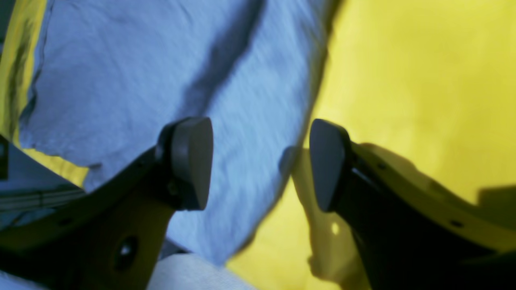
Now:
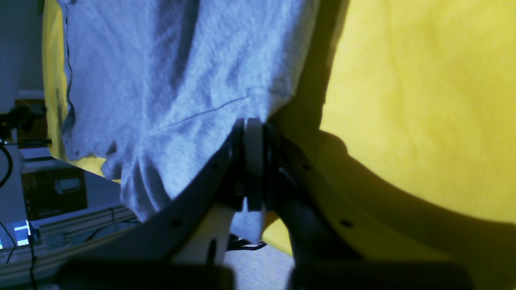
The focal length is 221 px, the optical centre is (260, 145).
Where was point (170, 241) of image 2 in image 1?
on the gripper
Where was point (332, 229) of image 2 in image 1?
on the gripper
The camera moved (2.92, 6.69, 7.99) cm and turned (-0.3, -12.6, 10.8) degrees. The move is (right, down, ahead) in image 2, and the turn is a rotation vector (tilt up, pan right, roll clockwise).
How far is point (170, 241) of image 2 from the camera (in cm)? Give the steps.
Same point in image 1: it moves with the camera, so can't triangulate
Estimated depth ≈ 5.3 cm
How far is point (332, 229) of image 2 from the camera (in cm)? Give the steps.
Same point in image 1: it moves with the camera, so can't triangulate
Estimated depth ≈ 5.8 cm
